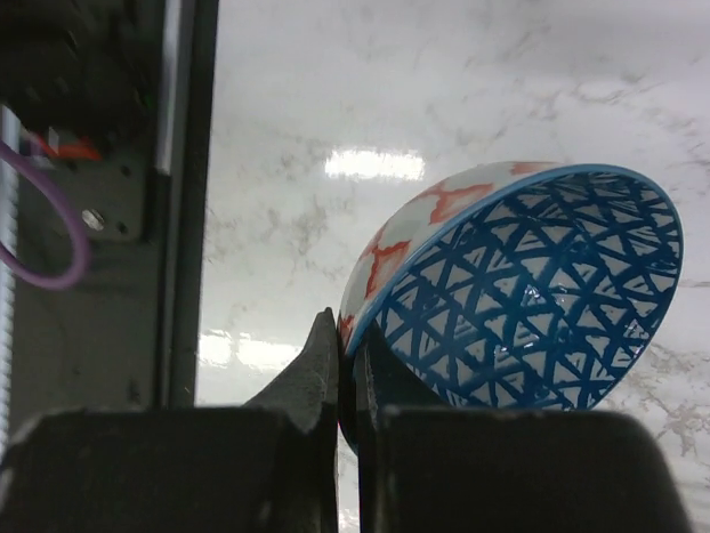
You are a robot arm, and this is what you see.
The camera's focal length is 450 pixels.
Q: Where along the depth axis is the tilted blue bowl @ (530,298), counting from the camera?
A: about 18.2 centimetres
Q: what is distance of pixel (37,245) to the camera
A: about 32.5 centimetres
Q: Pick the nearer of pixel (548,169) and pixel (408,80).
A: pixel (548,169)
